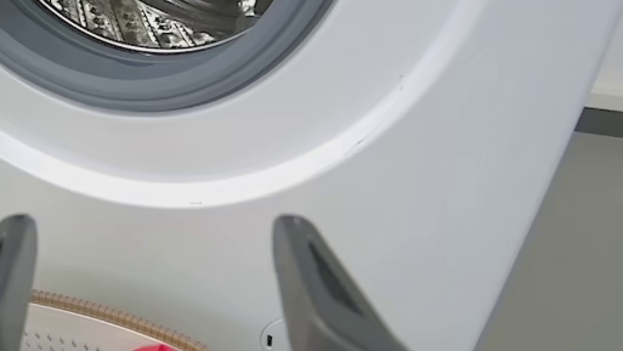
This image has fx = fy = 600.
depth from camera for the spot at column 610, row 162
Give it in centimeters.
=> 101.0 centimeters
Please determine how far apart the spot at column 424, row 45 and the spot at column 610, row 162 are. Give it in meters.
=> 0.716 meters
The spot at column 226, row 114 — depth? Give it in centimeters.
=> 44.6 centimeters
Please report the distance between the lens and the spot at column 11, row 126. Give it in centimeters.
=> 48.6 centimeters
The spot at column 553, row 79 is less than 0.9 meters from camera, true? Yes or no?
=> yes
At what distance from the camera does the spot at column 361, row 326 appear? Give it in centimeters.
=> 9.0 centimeters
